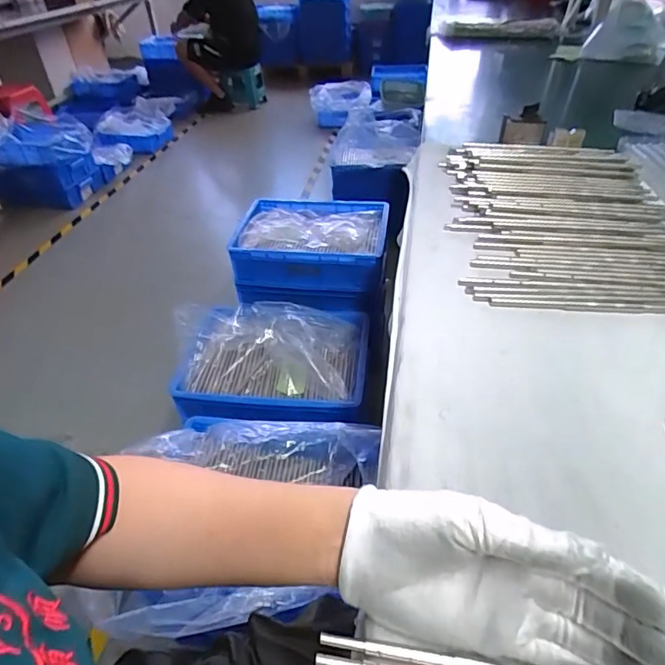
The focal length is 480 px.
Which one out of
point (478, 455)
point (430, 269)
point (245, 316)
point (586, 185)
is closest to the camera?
point (478, 455)

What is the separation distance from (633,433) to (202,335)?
856mm

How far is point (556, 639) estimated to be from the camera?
0.790 feet

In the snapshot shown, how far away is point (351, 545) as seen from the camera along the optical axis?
258 mm

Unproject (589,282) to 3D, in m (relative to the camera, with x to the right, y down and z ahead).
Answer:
(0.266, -0.052, 0.492)

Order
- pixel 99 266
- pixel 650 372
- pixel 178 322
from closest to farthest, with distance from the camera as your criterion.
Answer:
1. pixel 650 372
2. pixel 178 322
3. pixel 99 266

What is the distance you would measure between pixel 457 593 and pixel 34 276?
2311mm

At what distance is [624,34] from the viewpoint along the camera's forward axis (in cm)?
113.7

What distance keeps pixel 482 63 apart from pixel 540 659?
1675 mm

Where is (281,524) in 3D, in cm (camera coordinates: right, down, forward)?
(-3.0, 11.4, 28.2)

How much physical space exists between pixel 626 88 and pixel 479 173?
95.2 cm

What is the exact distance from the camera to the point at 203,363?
41.81 inches

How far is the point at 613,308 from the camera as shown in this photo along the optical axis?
46.5 centimetres

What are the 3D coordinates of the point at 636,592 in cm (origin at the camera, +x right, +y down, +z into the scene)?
(13.4, 11.5, 20.9)

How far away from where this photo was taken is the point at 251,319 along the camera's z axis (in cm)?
111.6

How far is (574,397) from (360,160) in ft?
5.680

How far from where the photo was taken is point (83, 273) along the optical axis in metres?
2.160

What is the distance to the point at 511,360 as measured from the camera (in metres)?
0.417

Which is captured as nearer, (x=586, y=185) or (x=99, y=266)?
(x=586, y=185)

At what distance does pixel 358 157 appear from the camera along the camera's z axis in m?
1.944

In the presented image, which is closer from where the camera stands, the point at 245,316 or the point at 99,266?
the point at 245,316

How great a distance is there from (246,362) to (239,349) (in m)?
0.046

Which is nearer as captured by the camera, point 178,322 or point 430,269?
point 430,269
